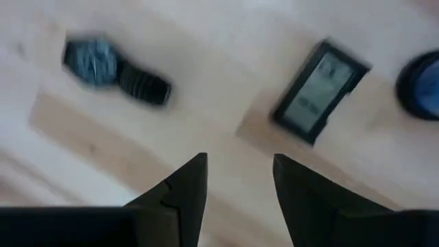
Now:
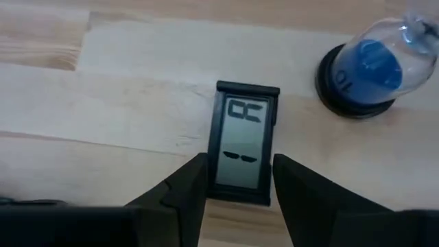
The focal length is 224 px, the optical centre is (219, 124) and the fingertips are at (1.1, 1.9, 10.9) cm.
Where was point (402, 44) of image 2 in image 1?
out of view
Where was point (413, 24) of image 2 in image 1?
out of view
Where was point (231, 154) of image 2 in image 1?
[303, 100]
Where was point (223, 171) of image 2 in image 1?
[292, 110]
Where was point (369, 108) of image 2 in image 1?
[429, 115]
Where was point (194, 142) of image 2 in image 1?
[279, 75]
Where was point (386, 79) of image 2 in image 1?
out of view
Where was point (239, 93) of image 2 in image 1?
[337, 56]
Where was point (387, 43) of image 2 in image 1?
out of view
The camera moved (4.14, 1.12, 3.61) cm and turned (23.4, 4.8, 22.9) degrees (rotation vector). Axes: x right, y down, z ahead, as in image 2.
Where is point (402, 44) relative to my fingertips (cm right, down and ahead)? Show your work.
Match in image 1: out of view, so can't triangulate
Depth ≈ 9.7 cm
Right of the camera ≈ 8.1 cm
Down from the camera ≈ -3.5 cm
Offset = (right, down, depth) - fingertips = (8.1, -3.5, 9.7) - (1.1, 1.9, 10.9) = (7.0, -5.4, -1.2) cm
Between the fingers? no
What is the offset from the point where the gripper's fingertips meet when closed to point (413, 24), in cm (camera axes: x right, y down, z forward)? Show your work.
Match in image 1: out of view, so can't triangulate
Depth ≈ 9.6 cm
Right of the camera = (x - centre x) × depth / focal length = (413 - 219) × 9.6 / 224 = 8.3 cm
Down from the camera = (y - centre y) × depth / focal length = (24 - 124) × 9.6 / 224 = -4.3 cm
Offset = (right, down, depth) - fingertips = (8.3, -4.3, 9.6) - (1.1, 1.9, 10.9) = (7.2, -6.2, -1.3) cm
Between the fingers? no
